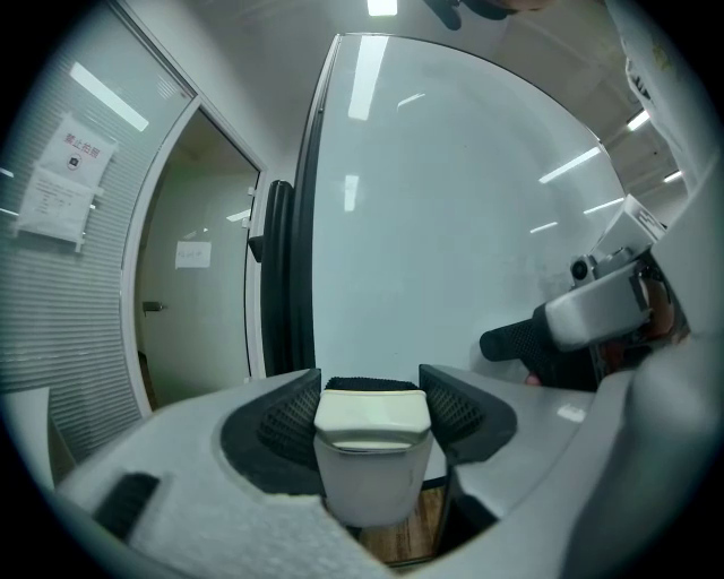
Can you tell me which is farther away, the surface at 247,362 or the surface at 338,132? The surface at 247,362
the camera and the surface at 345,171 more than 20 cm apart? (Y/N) N
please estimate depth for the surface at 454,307 Around 13.5 cm
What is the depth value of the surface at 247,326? Around 123.3 cm
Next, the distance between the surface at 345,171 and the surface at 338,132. Around 5.5 cm
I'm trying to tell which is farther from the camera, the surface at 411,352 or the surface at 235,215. The surface at 235,215
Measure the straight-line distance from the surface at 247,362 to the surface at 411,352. Around 167.6 cm
